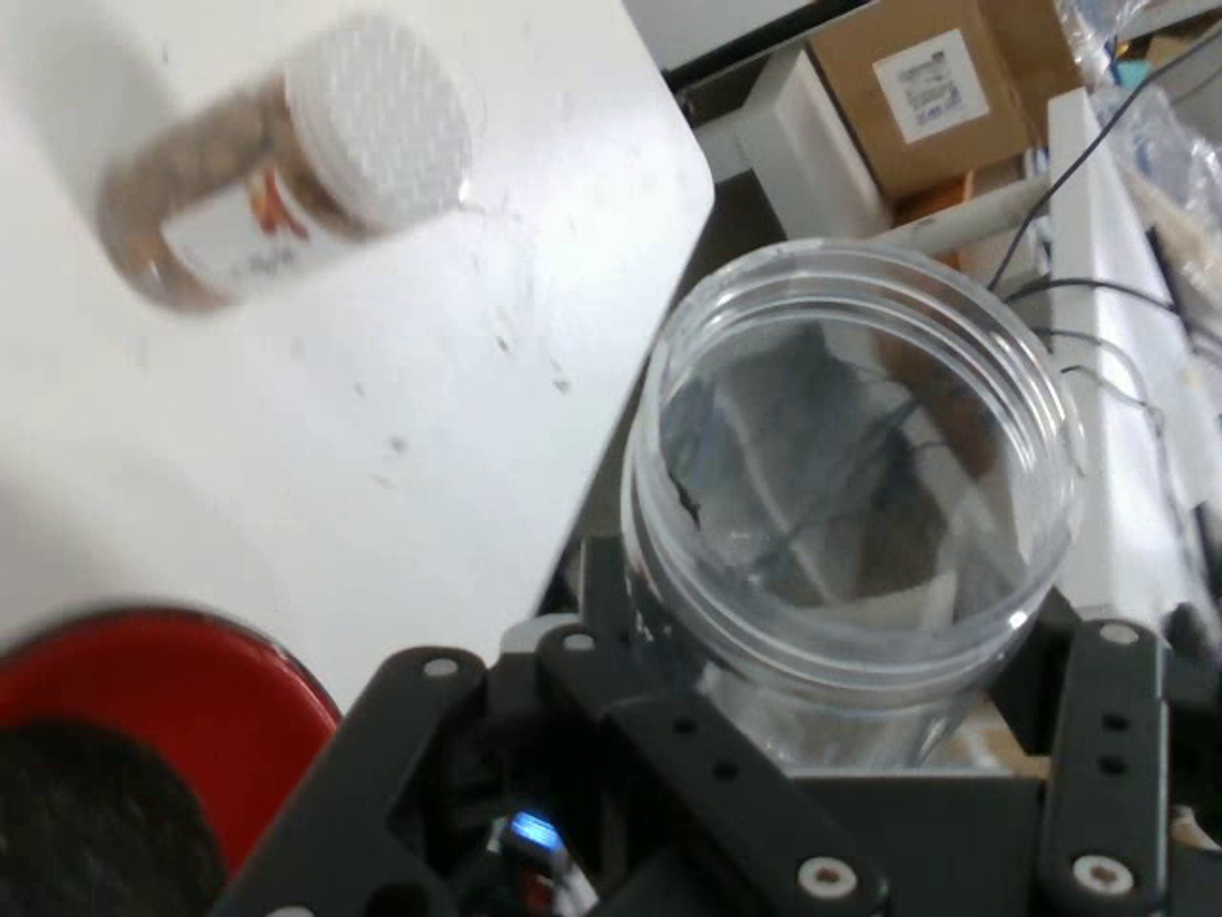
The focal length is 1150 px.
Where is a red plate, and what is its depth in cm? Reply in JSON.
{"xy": [188, 682], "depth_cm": 34.9}
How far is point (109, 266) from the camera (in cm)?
40.1
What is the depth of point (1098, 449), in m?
0.770
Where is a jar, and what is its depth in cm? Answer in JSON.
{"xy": [346, 148], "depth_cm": 34.0}
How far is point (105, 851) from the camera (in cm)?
34.0
